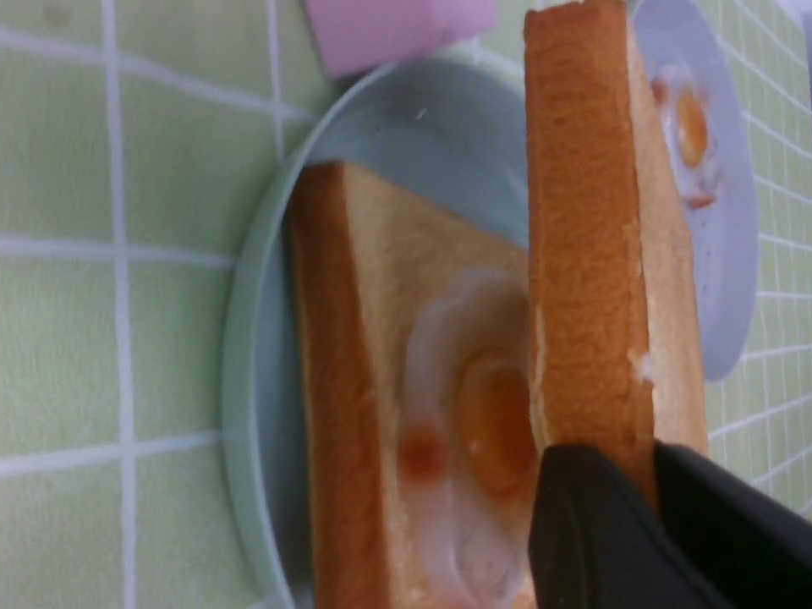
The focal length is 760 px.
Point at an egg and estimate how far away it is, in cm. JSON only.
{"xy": [680, 94], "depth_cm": 38.3}
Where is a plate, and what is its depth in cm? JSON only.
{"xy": [676, 41], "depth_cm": 38.4}
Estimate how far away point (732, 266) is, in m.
0.426
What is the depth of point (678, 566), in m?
0.080
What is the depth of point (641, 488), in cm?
10.5
